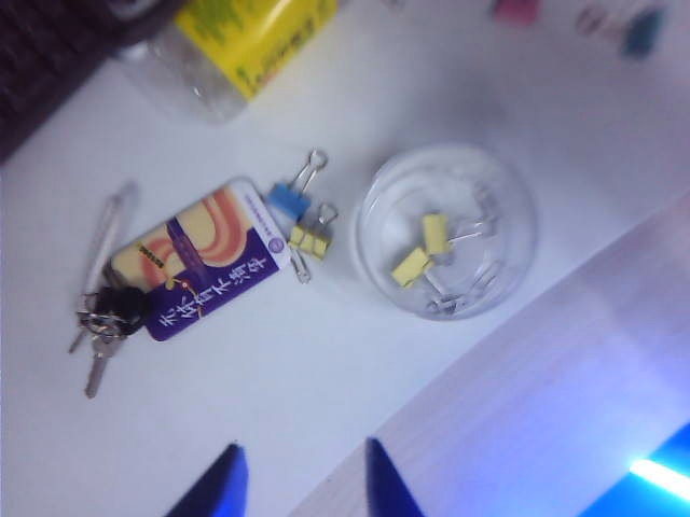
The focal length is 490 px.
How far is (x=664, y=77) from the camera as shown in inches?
12.58

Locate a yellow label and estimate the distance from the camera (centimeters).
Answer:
(253, 33), 28.7 centimeters

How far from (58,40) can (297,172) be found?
0.18 m

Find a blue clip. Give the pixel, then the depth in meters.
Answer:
(287, 201), 0.328 meters

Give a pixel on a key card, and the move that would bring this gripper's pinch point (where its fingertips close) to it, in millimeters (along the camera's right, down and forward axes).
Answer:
[199, 265], offset (-95, -34, 238)

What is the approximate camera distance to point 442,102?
12.96 inches

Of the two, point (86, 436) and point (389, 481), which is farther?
point (86, 436)

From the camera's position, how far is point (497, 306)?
1.061 feet

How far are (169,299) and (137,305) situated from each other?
21 mm

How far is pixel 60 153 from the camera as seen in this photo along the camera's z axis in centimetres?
34.9

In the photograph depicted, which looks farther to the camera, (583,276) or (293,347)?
(583,276)

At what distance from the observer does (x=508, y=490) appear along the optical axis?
1.226 feet

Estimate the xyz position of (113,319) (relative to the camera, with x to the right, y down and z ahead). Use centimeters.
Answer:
(-15.9, 3.9, 32.6)

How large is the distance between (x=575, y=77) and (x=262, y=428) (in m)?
0.31

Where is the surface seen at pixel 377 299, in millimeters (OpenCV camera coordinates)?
(16, 27, 329)

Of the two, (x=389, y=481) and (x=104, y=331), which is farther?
(x=104, y=331)

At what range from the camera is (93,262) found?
1.121 ft

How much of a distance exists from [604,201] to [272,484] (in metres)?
0.29

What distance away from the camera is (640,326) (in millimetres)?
375

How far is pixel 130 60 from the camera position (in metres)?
0.35
